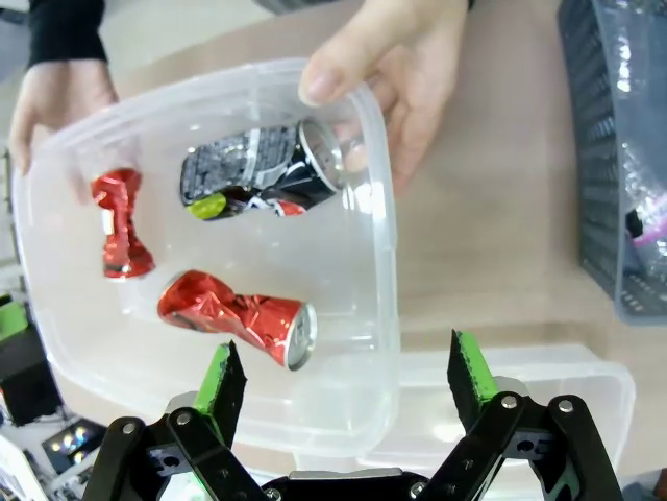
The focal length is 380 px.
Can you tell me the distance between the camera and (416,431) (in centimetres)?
40.9

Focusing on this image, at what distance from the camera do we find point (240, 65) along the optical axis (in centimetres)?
38.9

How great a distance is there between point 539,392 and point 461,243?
190 mm

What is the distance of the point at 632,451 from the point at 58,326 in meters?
0.669

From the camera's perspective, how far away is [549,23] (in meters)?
0.284

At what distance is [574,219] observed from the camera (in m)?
0.317

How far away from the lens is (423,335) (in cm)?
38.5

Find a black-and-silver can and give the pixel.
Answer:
[260, 166]

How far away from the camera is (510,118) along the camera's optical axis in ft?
1.046

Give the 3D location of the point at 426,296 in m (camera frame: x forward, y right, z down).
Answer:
(0.377, 0.094, 0.039)

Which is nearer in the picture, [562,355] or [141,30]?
[562,355]

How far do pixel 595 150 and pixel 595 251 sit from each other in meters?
0.084

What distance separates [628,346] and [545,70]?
0.302 m

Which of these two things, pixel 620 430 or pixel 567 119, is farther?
pixel 567 119

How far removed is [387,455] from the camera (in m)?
0.427

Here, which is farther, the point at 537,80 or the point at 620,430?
the point at 537,80

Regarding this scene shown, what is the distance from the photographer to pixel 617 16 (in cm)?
25.1

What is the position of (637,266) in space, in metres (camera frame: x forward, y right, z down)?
(0.295, 0.306, 0.008)
